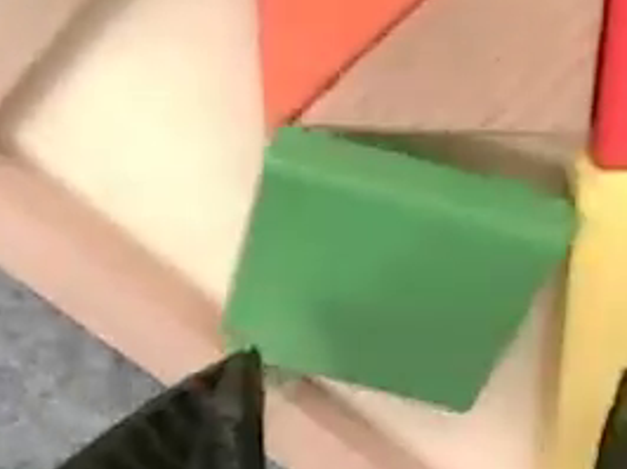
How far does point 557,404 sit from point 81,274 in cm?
6.4

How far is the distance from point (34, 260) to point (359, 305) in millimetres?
42

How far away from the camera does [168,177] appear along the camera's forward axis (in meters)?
0.135

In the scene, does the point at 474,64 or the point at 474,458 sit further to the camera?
the point at 474,458

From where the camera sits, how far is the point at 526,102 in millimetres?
117

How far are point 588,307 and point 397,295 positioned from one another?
0.025m

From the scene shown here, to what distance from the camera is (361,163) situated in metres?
0.118

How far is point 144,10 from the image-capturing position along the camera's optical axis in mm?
124

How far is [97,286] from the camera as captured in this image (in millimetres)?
137

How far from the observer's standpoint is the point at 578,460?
0.474ft

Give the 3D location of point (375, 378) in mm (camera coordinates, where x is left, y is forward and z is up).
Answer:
(-8, 133, -18)

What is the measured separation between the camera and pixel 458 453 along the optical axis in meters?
0.152

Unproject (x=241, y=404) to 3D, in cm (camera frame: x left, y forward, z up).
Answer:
(0.8, 11.5, -1.8)

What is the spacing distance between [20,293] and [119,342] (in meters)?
0.019

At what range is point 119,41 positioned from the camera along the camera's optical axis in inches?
4.96

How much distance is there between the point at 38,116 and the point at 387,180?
0.045 meters

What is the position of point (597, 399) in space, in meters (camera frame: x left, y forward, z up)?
(-0.037, 0.139, -0.022)

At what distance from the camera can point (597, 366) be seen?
0.445 ft

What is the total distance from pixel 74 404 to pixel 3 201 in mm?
40

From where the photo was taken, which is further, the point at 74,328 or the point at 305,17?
the point at 74,328
